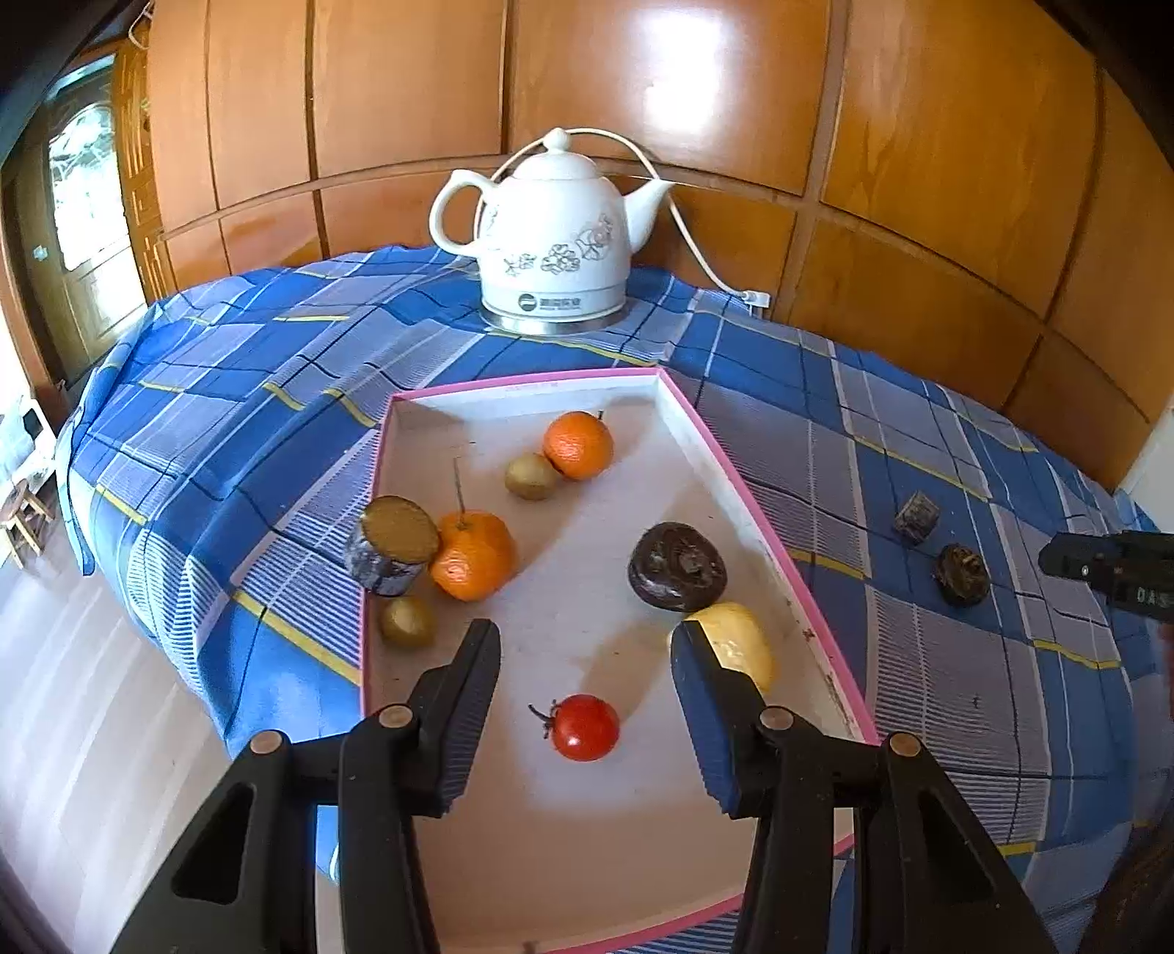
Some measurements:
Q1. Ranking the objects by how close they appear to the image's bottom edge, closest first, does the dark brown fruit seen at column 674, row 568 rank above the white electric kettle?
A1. Yes.

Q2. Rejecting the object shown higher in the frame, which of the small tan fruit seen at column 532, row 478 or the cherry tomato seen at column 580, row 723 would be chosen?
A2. The cherry tomato.

